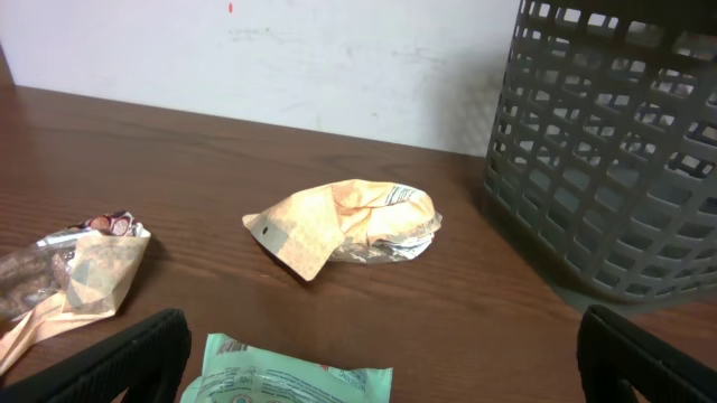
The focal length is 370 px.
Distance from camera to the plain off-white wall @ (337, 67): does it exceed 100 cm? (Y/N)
N
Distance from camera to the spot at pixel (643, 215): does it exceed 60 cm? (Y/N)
N
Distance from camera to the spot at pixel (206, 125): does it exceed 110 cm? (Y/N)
N
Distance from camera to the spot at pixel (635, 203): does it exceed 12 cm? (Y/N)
Y
